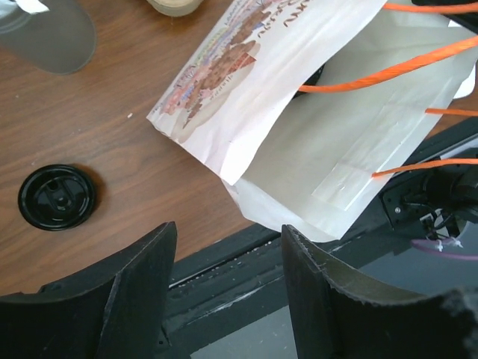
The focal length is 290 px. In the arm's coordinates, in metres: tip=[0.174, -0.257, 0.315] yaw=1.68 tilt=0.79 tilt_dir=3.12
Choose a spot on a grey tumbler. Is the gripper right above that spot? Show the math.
Grey tumbler: pixel (55, 39)
Going straight down, the gripper lands at: (209, 185)
Gap right in the picture ≈ -0.175 m
Gap up in the picture ≈ 0.170 m
Picture right, in the arm's axes = (cos(yaw), sin(yaw)) = (cos(1.68), sin(1.68)) = (-0.109, 0.994)
Picture up, in the arm's axes = (-sin(yaw), cos(yaw)) = (-0.994, -0.109)
Move = gap right × picture right + gap up × picture up = -0.175 × (-0.109, 0.994) + 0.170 × (-0.994, -0.109) = (-0.150, -0.192) m
Goal = tip + move = (0.174, -0.257) + (-0.150, -0.192) = (0.024, -0.449) m
Length of the move = √((-0.150)² + (-0.192)²) = 0.244 m
Lined up (within 0.02 m)? 0.244 ≥ 0.02, so no
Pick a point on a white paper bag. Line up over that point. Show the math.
White paper bag: pixel (296, 162)
Going straight down, the gripper lands at: (209, 185)
Gap right in the picture ≈ 0.081 m
Gap up in the picture ≈ 0.035 m
Picture right, in the arm's axes = (cos(yaw), sin(yaw)) = (cos(1.68), sin(1.68)) = (-0.109, 0.994)
Picture up, in the arm's axes = (-sin(yaw), cos(yaw)) = (-0.994, -0.109)
Move = gap right × picture right + gap up × picture up = 0.081 × (-0.109, 0.994) + 0.035 × (-0.994, -0.109) = (-0.044, 0.077) m
Goal = tip + move = (0.174, -0.257) + (-0.044, 0.077) = (0.130, -0.180) m
Length of the move = √((-0.044)² + 0.077²) = 0.089 m
Lined up before moving (within 0.02 m)? 0.089 ≥ 0.02, so no
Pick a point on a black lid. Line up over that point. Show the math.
Black lid: pixel (57, 196)
Going straight down, the gripper lands at: (209, 185)
Gap right in the picture ≈ -0.209 m
Gap up in the picture ≈ -0.013 m
Picture right, in the arm's axes = (cos(yaw), sin(yaw)) = (cos(1.68), sin(1.68)) = (-0.109, 0.994)
Picture up, in the arm's axes = (-sin(yaw), cos(yaw)) = (-0.994, -0.109)
Move = gap right × picture right + gap up × picture up = -0.209 × (-0.109, 0.994) + (-0.013) × (-0.994, -0.109) = (0.036, -0.206) m
Goal = tip + move = (0.174, -0.257) + (0.036, -0.206) = (0.210, -0.463) m
Length of the move = √(0.036² + (-0.206)²) = 0.209 m
Lined up before moving (within 0.02 m)? 0.209 ≥ 0.02, so no
